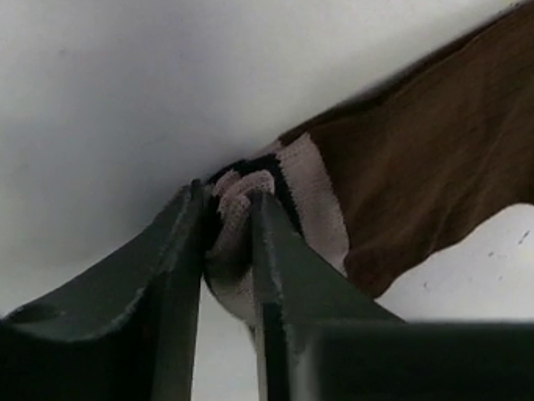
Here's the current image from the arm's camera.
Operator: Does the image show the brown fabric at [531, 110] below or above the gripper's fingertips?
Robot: Above
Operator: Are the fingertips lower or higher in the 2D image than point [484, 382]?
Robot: Higher
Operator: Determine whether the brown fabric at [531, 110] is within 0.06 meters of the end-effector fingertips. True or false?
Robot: False
